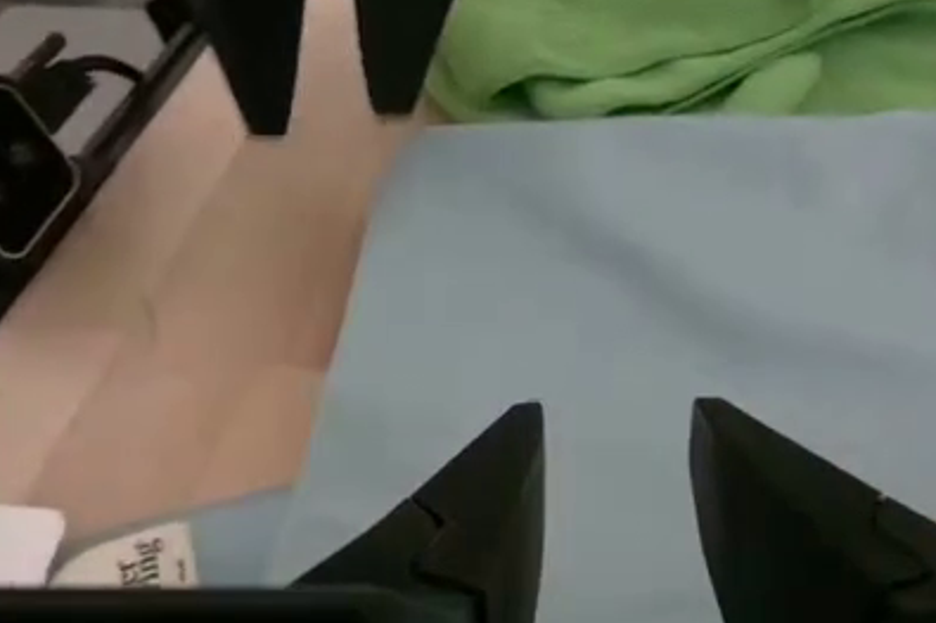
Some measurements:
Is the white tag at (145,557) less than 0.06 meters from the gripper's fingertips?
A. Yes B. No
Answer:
B
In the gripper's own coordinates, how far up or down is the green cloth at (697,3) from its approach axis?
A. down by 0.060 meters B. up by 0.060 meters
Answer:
B
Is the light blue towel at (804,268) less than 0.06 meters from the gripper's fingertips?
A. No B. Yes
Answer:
A
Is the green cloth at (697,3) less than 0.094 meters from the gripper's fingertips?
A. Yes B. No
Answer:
B
